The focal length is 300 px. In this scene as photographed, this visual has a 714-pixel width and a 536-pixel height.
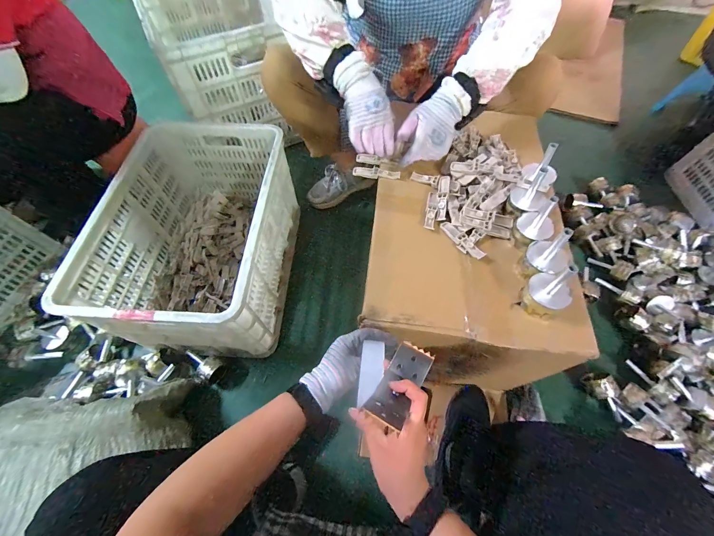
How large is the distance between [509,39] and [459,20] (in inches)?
6.51

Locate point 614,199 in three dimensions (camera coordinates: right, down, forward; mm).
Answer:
(865, -230, 1008)

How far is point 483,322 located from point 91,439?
776 millimetres

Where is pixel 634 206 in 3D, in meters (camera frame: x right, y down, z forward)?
(0.928, -0.204, 1.004)

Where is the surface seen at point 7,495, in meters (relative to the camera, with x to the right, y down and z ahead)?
(-0.636, 0.413, 0.547)

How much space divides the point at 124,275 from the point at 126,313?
9.62 inches

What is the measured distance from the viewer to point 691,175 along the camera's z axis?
1.08 m

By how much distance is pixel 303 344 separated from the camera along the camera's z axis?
83.6 centimetres

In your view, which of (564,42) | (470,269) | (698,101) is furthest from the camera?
(564,42)

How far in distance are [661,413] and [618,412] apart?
0.09 m

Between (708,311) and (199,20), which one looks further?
(199,20)

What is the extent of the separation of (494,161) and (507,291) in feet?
0.95

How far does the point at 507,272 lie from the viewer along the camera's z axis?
52.7 centimetres

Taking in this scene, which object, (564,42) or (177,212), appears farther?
(564,42)

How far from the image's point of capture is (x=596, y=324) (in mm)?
841

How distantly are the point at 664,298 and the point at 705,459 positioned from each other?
15.32 inches

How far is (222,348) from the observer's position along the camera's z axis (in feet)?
2.40

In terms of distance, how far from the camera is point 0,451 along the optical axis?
579 millimetres

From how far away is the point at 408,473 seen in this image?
1.071ft

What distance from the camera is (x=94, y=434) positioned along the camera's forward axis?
23.50 inches

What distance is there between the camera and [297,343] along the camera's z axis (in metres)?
0.83

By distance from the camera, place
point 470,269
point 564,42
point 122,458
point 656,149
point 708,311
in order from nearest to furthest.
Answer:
point 122,458, point 470,269, point 708,311, point 656,149, point 564,42
